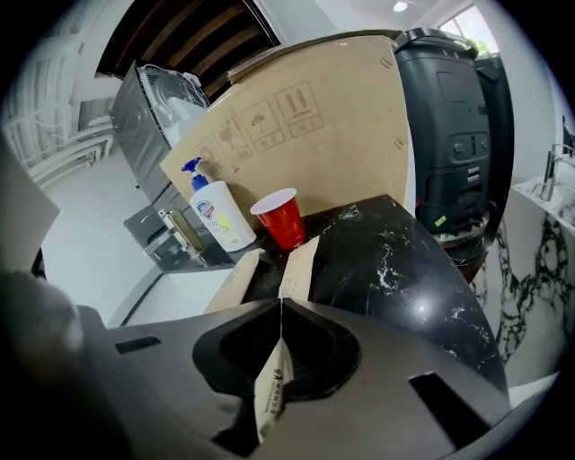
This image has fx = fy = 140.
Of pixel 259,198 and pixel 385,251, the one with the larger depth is pixel 259,198.
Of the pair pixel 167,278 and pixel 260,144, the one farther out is pixel 167,278.
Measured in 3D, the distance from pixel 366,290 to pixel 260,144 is 9.5 in.
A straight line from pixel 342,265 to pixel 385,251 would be 2.1 in long.
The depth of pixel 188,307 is 8.7 in.
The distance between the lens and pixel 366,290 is 4.4 in.
